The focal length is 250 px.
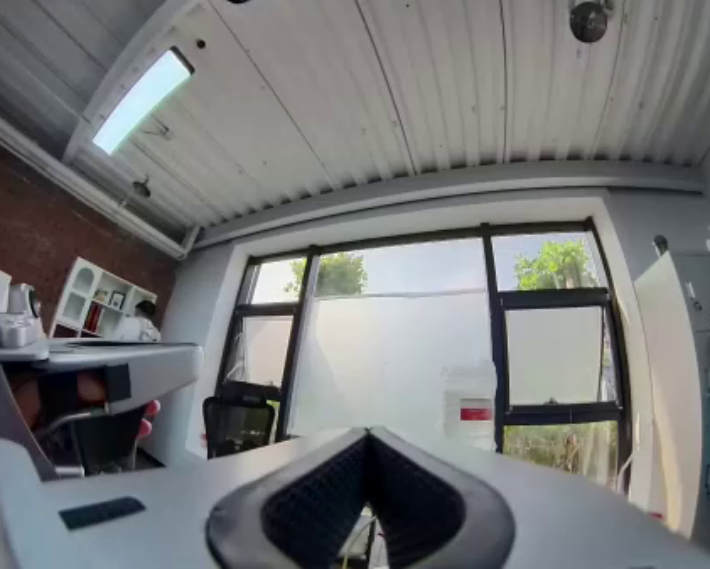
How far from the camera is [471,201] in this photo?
1757 mm

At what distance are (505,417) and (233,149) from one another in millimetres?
2757

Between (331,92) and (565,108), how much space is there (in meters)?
1.477

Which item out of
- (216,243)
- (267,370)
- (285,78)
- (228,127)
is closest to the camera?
(285,78)

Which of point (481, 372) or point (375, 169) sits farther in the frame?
point (375, 169)

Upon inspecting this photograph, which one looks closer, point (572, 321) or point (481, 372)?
point (481, 372)

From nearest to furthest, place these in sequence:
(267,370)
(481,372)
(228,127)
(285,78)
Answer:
(481,372)
(285,78)
(228,127)
(267,370)

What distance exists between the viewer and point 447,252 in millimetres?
2008

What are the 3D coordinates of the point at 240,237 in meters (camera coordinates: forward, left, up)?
(2.659, 1.248, 0.525)

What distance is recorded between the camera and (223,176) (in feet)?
6.955

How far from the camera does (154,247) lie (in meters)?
2.703

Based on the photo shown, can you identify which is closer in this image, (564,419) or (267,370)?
(564,419)

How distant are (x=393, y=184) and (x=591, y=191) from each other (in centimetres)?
152.6

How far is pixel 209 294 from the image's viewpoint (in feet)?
8.143

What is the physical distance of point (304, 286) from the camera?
7.709 feet

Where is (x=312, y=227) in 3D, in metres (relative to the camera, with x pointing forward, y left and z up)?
(2.270, 0.380, 0.518)

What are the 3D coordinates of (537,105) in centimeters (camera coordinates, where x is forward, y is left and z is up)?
(120.1, -110.5, 114.0)

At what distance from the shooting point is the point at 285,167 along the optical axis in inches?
79.11

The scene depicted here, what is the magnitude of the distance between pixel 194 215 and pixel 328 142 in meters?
1.885

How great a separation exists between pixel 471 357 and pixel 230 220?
2751 mm

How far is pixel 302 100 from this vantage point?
146.0 centimetres

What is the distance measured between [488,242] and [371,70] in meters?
1.432

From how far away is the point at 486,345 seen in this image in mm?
1590
